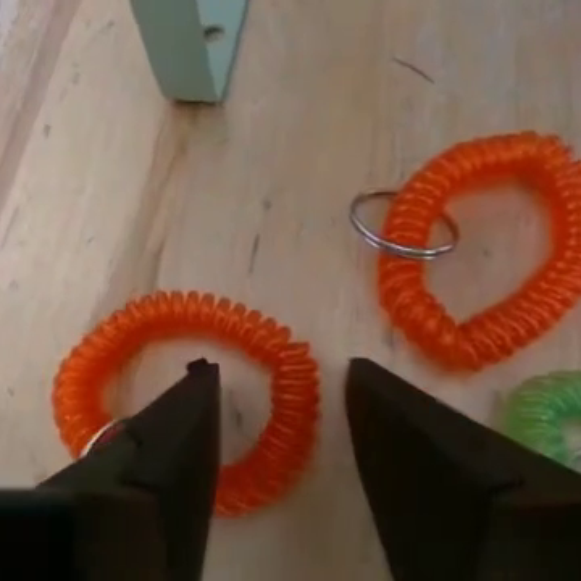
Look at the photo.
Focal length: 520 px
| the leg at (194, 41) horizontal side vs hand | left |
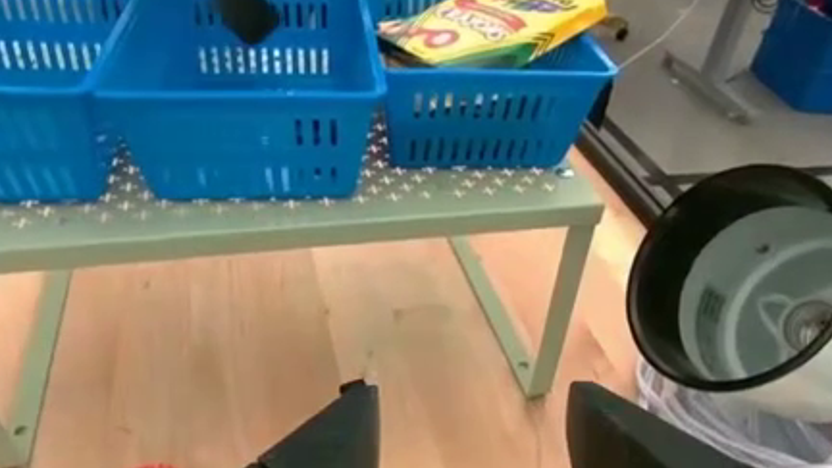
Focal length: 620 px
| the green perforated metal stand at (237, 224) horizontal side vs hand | left |
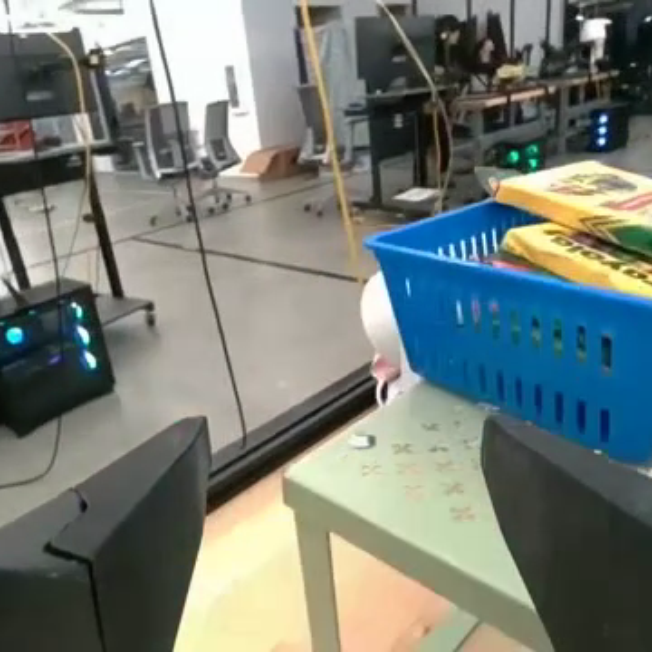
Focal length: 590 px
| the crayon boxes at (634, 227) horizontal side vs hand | right |
